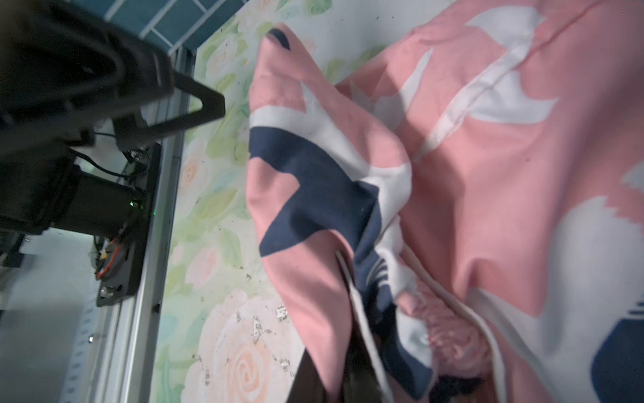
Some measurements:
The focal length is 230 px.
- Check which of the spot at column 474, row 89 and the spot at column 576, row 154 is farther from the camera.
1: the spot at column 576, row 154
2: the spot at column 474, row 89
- 2
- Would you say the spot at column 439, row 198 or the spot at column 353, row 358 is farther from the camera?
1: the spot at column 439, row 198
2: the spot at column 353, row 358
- 1
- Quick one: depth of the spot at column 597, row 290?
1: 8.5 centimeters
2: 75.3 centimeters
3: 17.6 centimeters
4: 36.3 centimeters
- 1
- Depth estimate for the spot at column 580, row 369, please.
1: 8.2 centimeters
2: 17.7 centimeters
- 1
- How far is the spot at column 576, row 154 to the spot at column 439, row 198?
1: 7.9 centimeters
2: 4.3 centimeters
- 2
